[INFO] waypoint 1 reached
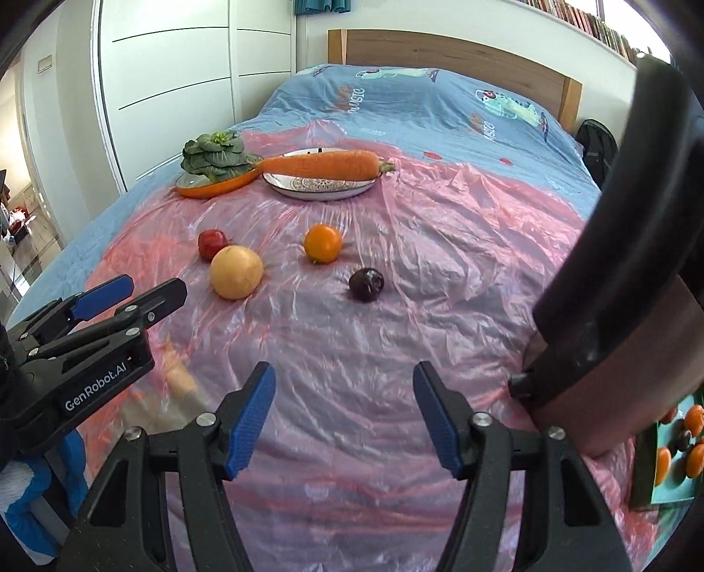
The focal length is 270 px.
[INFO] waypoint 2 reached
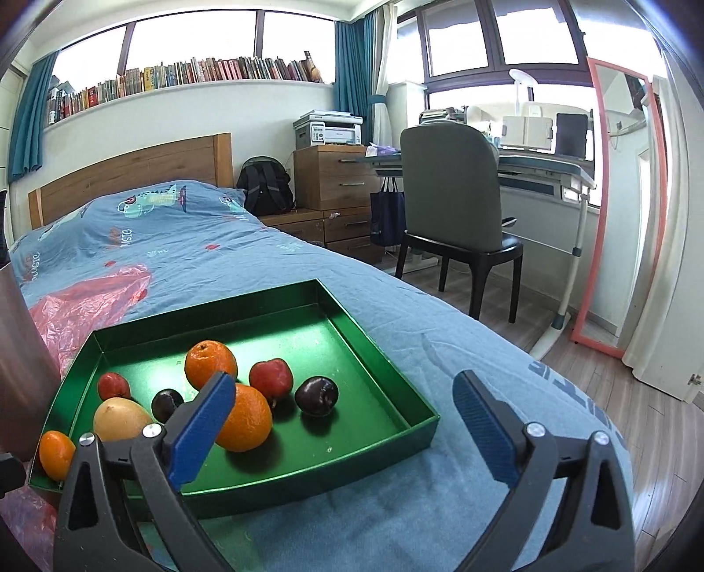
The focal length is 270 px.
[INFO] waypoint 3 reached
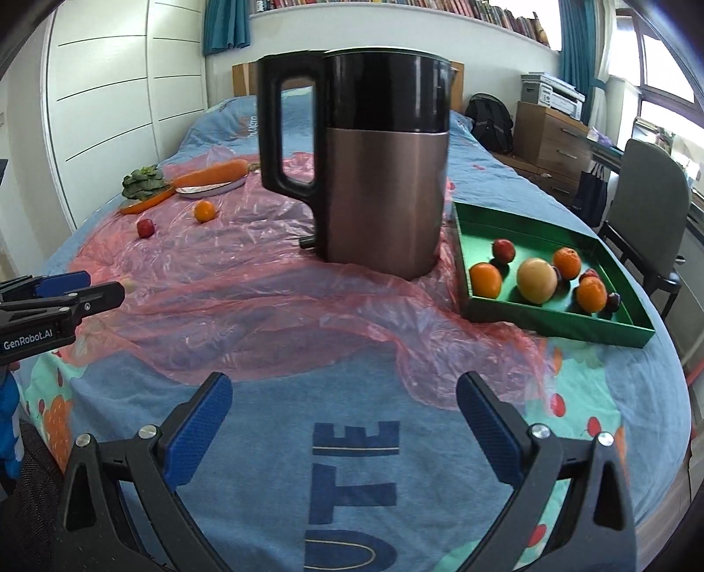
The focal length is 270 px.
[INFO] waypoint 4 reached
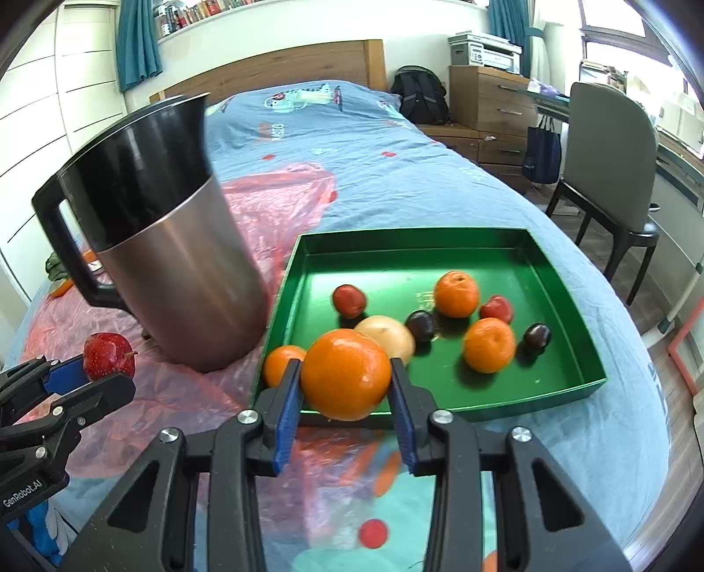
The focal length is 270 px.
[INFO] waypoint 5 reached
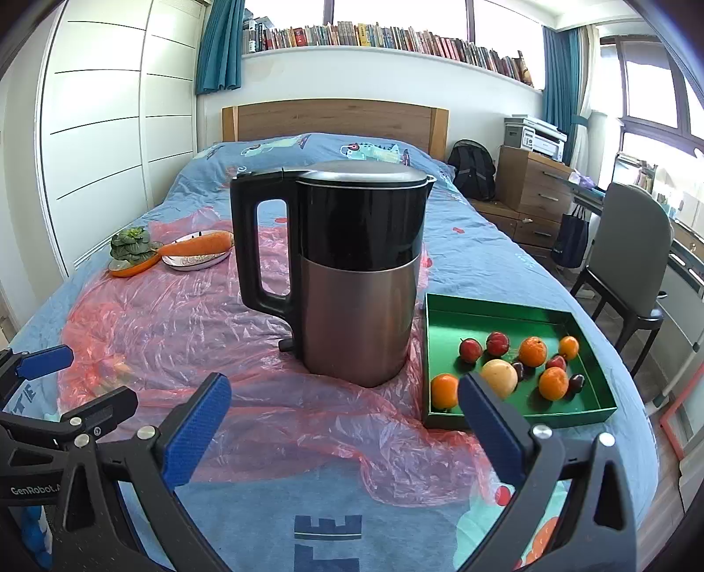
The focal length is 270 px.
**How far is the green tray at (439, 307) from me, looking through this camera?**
The green tray at (439, 307) lies at roughly 42.4 centimetres from the camera.

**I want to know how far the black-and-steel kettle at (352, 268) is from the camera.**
The black-and-steel kettle at (352, 268) lies at roughly 23.1 centimetres from the camera.

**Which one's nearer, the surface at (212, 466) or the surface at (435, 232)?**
In this photo, of the surface at (212, 466) and the surface at (435, 232), the one closer to the camera is the surface at (212, 466).

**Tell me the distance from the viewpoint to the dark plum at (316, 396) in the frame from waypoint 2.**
The camera is separated from the dark plum at (316, 396) in the frame from waypoint 2 by 17.0 centimetres.

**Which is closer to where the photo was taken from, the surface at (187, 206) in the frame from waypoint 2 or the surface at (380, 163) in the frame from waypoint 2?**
Of the surface at (187, 206) in the frame from waypoint 2 and the surface at (380, 163) in the frame from waypoint 2, the camera is closer to the surface at (187, 206) in the frame from waypoint 2.

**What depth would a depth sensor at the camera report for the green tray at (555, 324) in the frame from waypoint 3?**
The green tray at (555, 324) in the frame from waypoint 3 lies at roughly 20.8 centimetres from the camera.

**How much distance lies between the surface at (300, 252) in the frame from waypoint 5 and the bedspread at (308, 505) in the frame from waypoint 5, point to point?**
The real-world distance between the surface at (300, 252) in the frame from waypoint 5 and the bedspread at (308, 505) in the frame from waypoint 5 is approximately 24.0 centimetres.

